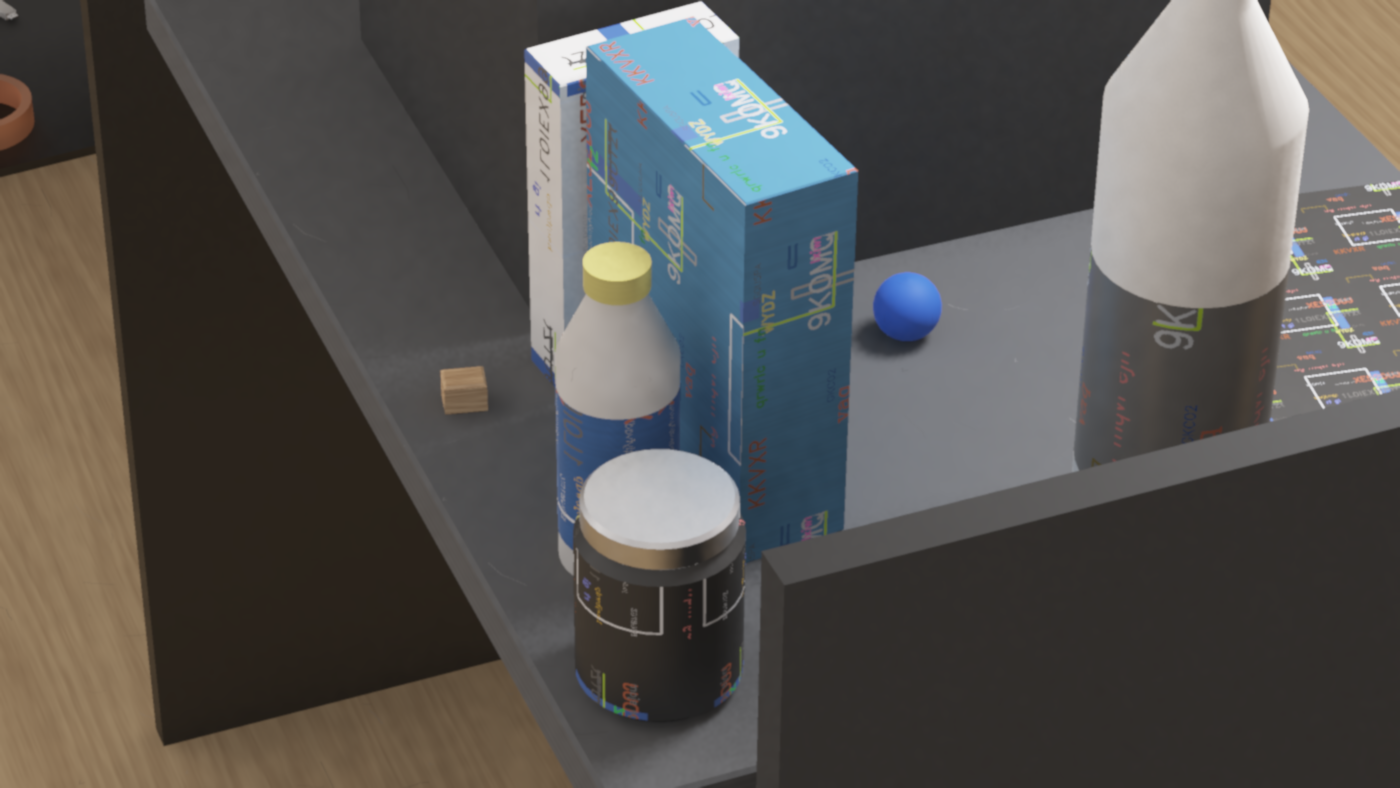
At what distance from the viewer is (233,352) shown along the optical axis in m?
2.465

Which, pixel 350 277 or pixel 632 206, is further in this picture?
pixel 350 277

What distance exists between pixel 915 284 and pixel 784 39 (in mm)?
138

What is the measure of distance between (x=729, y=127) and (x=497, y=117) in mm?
243

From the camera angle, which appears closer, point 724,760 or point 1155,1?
point 724,760

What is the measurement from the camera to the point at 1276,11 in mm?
3443

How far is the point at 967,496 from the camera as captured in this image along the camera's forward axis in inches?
70.31

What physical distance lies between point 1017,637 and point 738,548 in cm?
28.0

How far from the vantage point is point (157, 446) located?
248.4 cm

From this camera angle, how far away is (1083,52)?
191.9cm

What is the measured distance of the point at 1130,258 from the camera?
164.2 cm

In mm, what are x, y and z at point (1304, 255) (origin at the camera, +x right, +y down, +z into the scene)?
(308, -71, 1927)

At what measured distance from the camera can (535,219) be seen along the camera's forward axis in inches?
71.29

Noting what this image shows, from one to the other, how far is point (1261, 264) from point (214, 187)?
0.931 metres

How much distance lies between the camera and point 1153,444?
1.690 m

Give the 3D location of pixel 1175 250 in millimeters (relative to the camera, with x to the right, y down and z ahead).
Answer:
(205, -62, 1627)

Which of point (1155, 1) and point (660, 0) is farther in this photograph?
point (1155, 1)
